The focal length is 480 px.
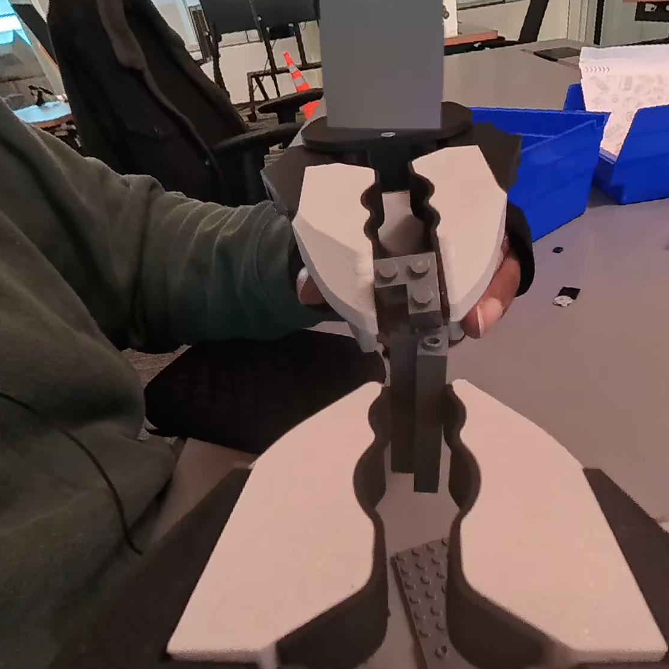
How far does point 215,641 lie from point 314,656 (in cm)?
1.3

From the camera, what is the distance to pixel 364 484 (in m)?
0.091

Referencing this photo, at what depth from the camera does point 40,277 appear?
31.6 centimetres

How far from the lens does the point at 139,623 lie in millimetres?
66

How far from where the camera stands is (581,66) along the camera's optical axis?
0.677m

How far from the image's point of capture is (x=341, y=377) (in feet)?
1.144

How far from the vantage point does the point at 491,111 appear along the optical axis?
2.097 ft

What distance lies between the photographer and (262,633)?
0.202ft

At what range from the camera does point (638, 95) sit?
0.651 meters

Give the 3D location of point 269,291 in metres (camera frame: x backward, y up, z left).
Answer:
(-0.356, 0.026, 0.041)

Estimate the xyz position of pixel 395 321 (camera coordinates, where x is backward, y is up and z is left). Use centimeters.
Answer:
(-13.0, 0.3, -1.7)

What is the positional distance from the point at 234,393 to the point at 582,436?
240mm

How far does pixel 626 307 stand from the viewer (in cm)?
38.1

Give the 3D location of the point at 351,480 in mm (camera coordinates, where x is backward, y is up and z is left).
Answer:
(-89, -28, -3)

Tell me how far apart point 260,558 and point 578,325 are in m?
0.369
